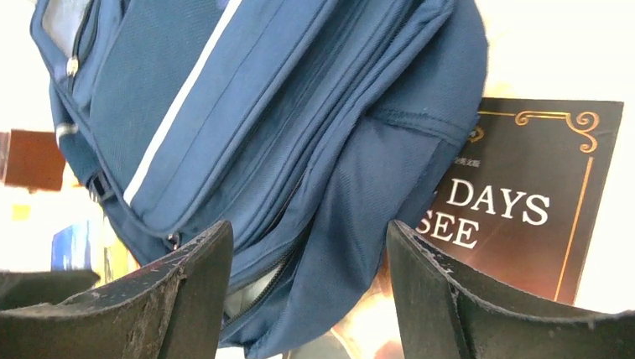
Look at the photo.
> Which lies at a shorter distance from the camera: point [497, 309] or point [224, 201]?
point [497, 309]
> Estimate how far from the lens point [127, 7] is. Report lengths in inches. Leave out the unit.
10.5
> How far apart are point [224, 201] and point [497, 309] in real space, point to point in inches? Leave out the unit.
6.3
> What distance separates point [545, 158] from the camera in inches? Leave out the unit.
6.3
> farther from camera: point [562, 116] or point [123, 167]?
point [123, 167]
> Point [632, 34] is less than 3.1 inches from camera, true?
no
